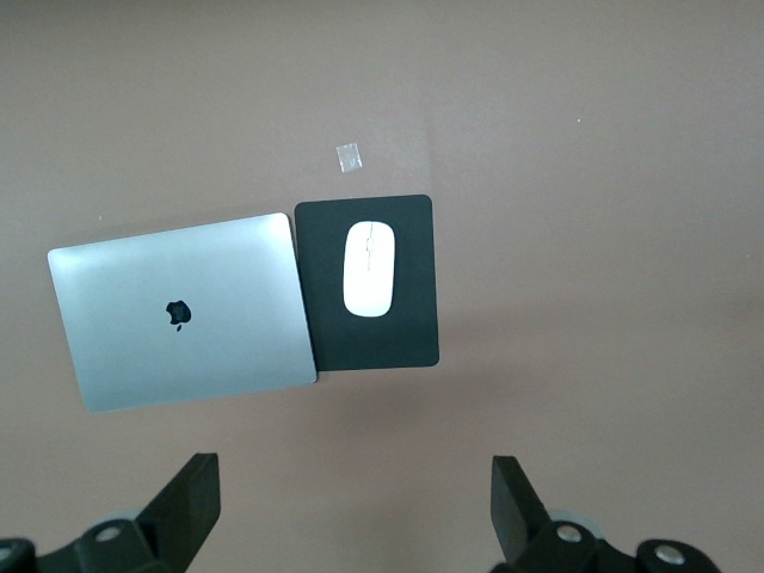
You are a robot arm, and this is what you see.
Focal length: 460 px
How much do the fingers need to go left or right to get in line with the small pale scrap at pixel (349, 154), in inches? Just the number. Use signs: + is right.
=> -1.3
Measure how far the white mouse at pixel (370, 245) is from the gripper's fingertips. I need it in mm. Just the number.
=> 392
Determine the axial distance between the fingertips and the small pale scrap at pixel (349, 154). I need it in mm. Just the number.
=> 391
